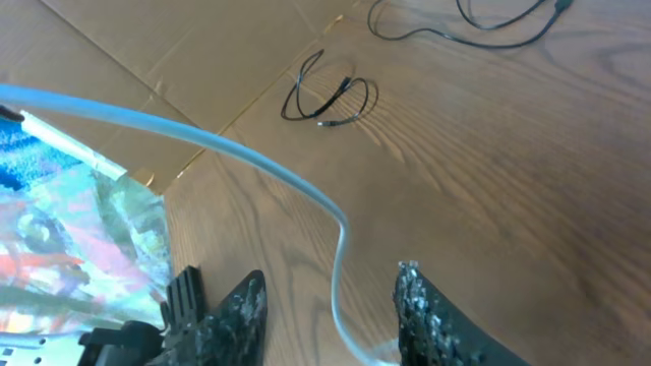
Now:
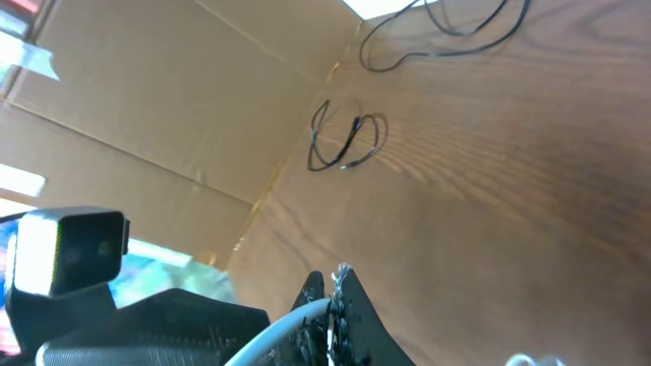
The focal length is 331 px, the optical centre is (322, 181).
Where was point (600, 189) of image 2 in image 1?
[571, 214]
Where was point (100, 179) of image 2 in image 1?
[35, 50]
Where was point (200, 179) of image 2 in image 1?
[159, 90]
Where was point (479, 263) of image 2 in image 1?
[435, 253]
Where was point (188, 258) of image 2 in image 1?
[123, 172]
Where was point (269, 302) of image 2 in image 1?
[203, 238]
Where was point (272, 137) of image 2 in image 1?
[250, 71]
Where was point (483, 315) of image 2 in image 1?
hidden
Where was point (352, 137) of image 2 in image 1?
[337, 96]
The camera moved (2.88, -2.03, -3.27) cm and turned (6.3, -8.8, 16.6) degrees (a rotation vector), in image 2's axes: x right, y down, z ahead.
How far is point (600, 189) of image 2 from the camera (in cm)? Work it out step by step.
Match in image 1: (571, 214)
Lens distortion: small
With the camera's turn undone = (571, 214) rotated by (-6.3, 8.8, -16.6) degrees = (667, 166)
Disparity in x = 667 − 600 = 67 px
Pixels from centre = 667 − 322 = 345 px
Depth = (focal length × move right − pixels from centre × move ahead) ÷ disparity = (331 × 2.88 − 345 × (-3.27)) ÷ 67 = (953.28 − (-1128.15)) ÷ 67 = 2081.43 ÷ 67 = 31.1 cm
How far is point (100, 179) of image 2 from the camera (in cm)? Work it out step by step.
Match in image 1: (35, 50)
Lens distortion: small
With the camera's turn undone = (35, 50) rotated by (-6.3, 8.8, -16.6) degrees = (102, 170)
Disparity in y = 170 − 179 = -9 px, too small to triangulate
Depth ≈ 76.7 cm
